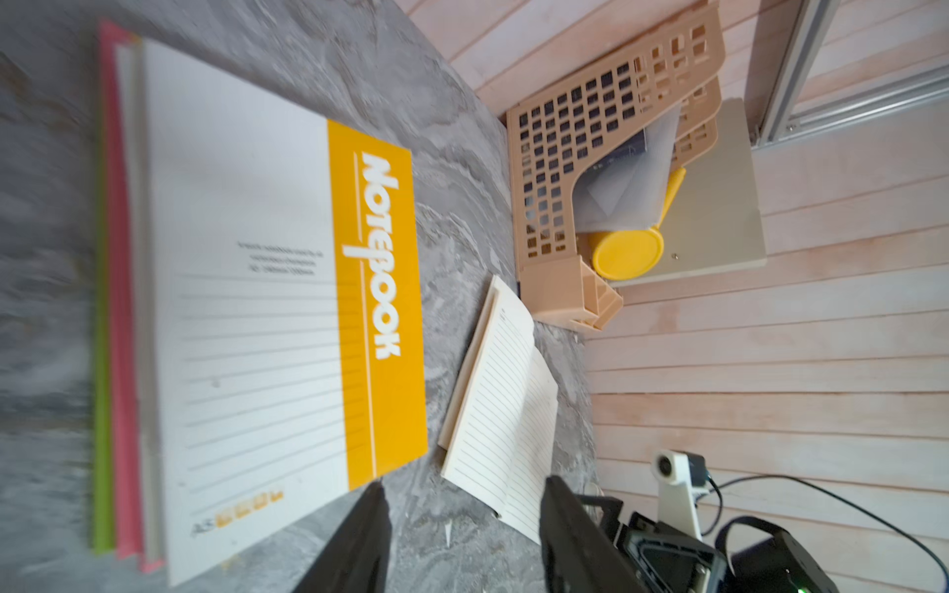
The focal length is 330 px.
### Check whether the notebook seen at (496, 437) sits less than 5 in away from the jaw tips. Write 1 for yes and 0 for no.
0

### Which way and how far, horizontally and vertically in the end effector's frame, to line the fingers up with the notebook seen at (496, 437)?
right by 1.3 in and down by 7.7 in

